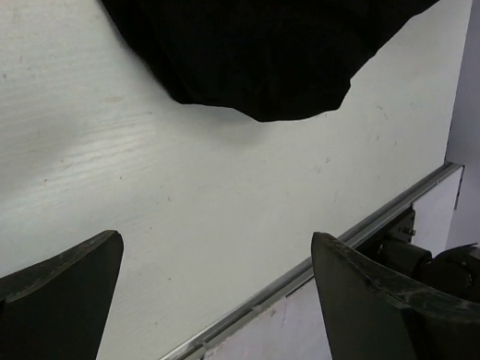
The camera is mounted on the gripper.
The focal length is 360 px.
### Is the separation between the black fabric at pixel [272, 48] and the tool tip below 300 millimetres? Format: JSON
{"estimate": true}

